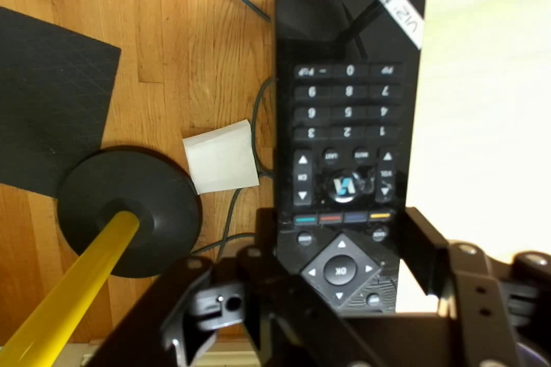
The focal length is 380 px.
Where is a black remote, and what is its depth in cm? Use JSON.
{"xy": [348, 46], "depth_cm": 14.0}
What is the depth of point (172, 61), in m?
0.867
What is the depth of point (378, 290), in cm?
16.6
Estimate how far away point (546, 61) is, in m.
0.180
